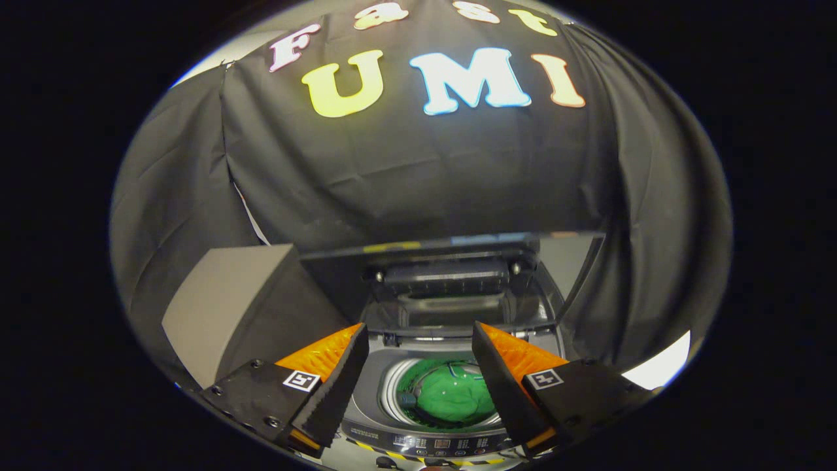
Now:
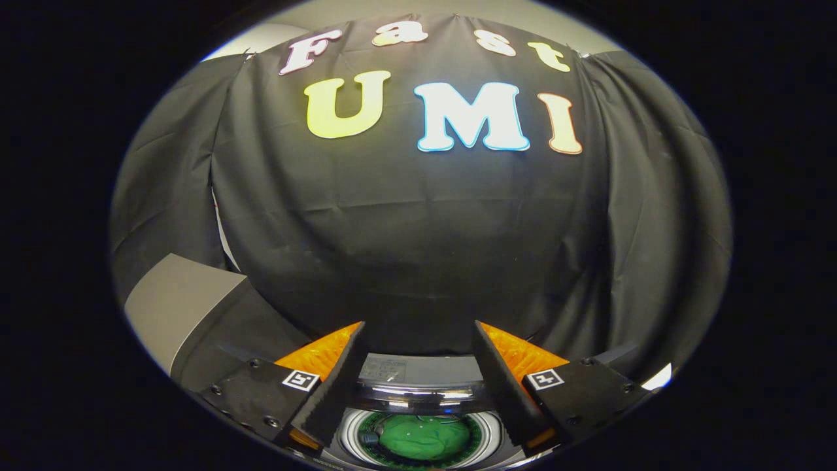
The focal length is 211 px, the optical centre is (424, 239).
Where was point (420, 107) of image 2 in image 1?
[419, 77]
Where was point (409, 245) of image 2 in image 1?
[432, 201]
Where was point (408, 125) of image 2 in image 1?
[411, 94]
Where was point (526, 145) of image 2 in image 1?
[528, 101]
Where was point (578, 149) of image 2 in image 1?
[581, 102]
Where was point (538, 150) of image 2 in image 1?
[541, 104]
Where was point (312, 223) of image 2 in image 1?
[337, 194]
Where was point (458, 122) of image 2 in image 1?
[458, 85]
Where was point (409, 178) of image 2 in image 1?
[422, 140]
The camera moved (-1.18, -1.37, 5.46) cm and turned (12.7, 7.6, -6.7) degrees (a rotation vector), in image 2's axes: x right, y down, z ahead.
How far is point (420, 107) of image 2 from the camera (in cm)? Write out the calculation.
Same point in image 1: (419, 77)
Lens distortion: too large to triangulate
Depth by eye ≈ 55.3 cm
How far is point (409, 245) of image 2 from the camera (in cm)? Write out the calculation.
Same point in image 1: (432, 201)
Lens distortion: small
With the camera's turn undone = (432, 201) rotated by (-12.7, -7.6, 6.7) degrees = (406, 248)
Shift in x = 406 − 409 = -3 px, too small to triangulate
Depth by eye ≈ 70.7 cm
